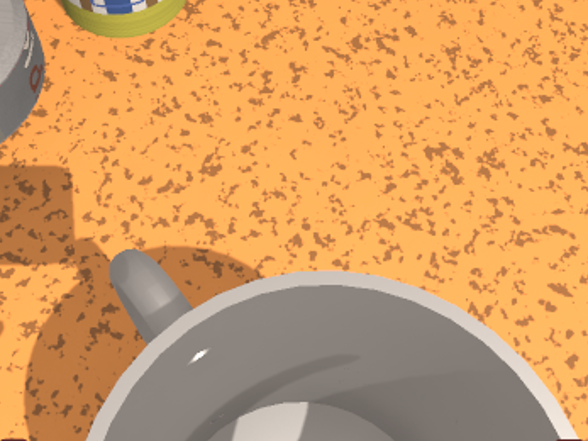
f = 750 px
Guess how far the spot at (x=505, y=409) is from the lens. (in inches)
The camera is 6.1 inches from the spot at (x=505, y=409).

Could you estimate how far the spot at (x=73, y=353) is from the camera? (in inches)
Somewhere near 10.0 inches.

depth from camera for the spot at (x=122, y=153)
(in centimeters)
28.8 centimeters, roughly.

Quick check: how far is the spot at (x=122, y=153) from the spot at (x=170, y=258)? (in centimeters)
approx 4.9 centimeters

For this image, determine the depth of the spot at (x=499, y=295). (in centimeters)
It's roughly 27.0 centimeters from the lens.

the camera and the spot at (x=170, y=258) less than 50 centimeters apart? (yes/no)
Yes

